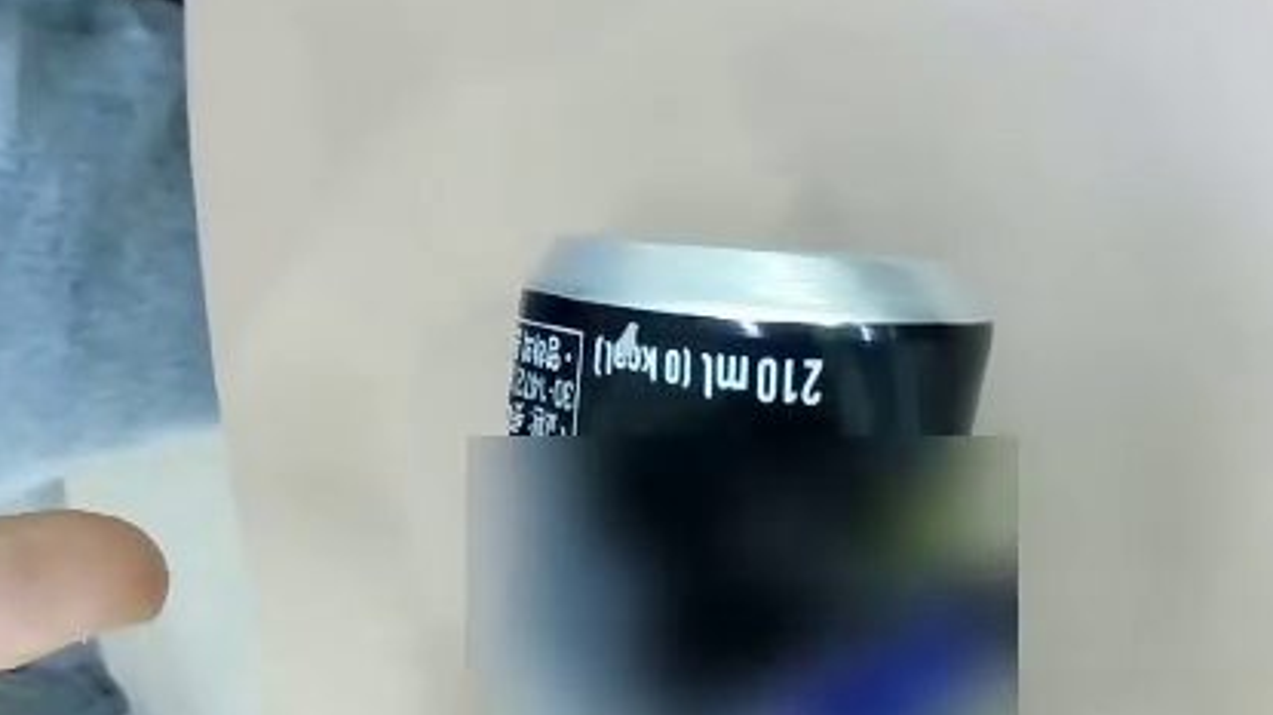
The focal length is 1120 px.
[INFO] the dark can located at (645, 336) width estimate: 18 mm
